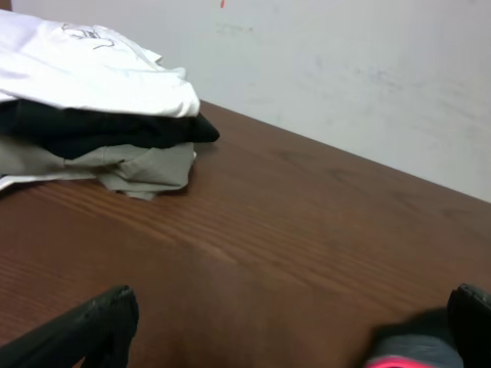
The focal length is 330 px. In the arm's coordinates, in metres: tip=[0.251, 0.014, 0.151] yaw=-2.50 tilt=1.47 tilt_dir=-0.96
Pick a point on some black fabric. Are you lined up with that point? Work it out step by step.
Black fabric: at (71, 132)
Spot straight below the gripper: below the picture
Error right in the picture ≈ -0.170 m
Error up in the picture ≈ 0.200 m
Picture right, in the arm's axes = (cos(yaw), sin(yaw)) = (cos(-2.50), sin(-2.50)) = (-0.801, -0.598)
Picture up, in the arm's axes = (-sin(yaw), cos(yaw)) = (0.598, -0.801)
Move = error right · picture right + error up · picture up = -0.170 · (-0.801, -0.598) + 0.200 · (0.598, -0.801) = (0.256, -0.059) m
New position = tip + move = (0.251, 0.014) + (0.256, -0.059) = (0.507, -0.045) m
Distance to move = √(0.256² + (-0.059)²) = 0.263 m
Lined up (within 0.02 m)? 0.263 ≥ 0.02, so no
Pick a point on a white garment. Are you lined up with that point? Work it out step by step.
White garment: at (63, 65)
Spot straight below the gripper: below the picture
Error right in the picture ≈ -0.199 m
Error up in the picture ≈ 0.243 m
Picture right, in the arm's axes = (cos(yaw), sin(yaw)) = (cos(-2.50), sin(-2.50)) = (-0.801, -0.598)
Picture up, in the arm's axes = (-sin(yaw), cos(yaw)) = (0.598, -0.801)
Move = error right · picture right + error up · picture up = -0.199 · (-0.801, -0.598) + 0.243 · (0.598, -0.801) = (0.305, -0.076) m
New position = tip + move = (0.251, 0.014) + (0.305, -0.076) = (0.556, -0.062) m
Distance to move = √(0.305² + (-0.076)²) = 0.314 m
Lined up (within 0.02 m)? 0.314 ≥ 0.02, so no
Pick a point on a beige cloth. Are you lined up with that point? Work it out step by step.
Beige cloth: at (139, 172)
Spot straight below the gripper: below the picture
Error right in the picture ≈ -0.116 m
Error up in the picture ≈ 0.216 m
Picture right, in the arm's axes = (cos(yaw), sin(yaw)) = (cos(-2.50), sin(-2.50)) = (-0.801, -0.598)
Picture up, in the arm's axes = (-sin(yaw), cos(yaw)) = (0.598, -0.801)
Move = error right · picture right + error up · picture up = -0.116 · (-0.801, -0.598) + 0.216 · (0.598, -0.801) = (0.222, -0.104) m
New position = tip + move = (0.251, 0.014) + (0.222, -0.104) = (0.473, -0.090) m
Distance to move = √(0.222² + (-0.104)²) = 0.245 m
Lined up (within 0.02 m)? 0.245 ≥ 0.02, so no
